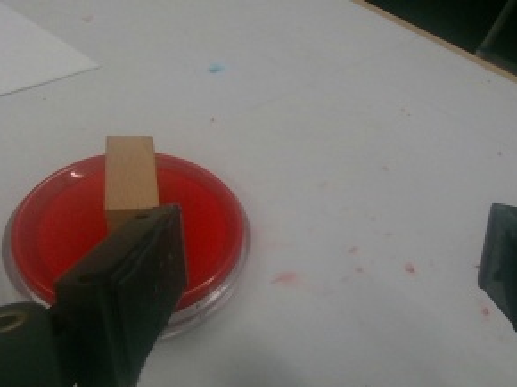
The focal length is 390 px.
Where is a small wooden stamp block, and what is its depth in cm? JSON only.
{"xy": [129, 173], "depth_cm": 12.0}
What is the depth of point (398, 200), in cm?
20.9
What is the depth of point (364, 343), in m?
0.143
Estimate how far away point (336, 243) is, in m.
0.175
